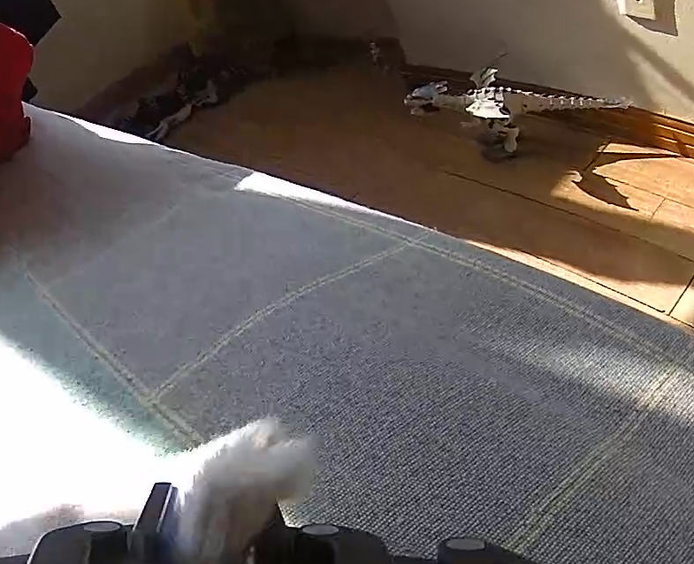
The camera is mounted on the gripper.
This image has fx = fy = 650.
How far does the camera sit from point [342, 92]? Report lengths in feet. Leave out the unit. 6
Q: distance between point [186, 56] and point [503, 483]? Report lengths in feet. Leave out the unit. 7
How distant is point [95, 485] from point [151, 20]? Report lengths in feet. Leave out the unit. 7
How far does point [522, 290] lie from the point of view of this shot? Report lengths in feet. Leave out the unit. 1
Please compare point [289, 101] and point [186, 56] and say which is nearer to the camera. point [289, 101]
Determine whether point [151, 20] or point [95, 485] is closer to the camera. point [95, 485]
